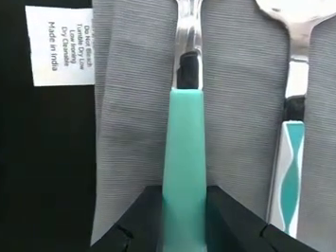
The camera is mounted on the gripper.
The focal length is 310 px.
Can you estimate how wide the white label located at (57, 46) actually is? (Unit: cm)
2 centimetres or so.
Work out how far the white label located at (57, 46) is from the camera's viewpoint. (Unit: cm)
The depth is 10 centimetres.
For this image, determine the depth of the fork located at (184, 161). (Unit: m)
0.10 metres or so.
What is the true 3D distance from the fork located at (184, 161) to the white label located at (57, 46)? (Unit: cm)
I'd say 6 centimetres.
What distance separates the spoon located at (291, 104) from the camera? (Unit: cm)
10 centimetres from the camera.
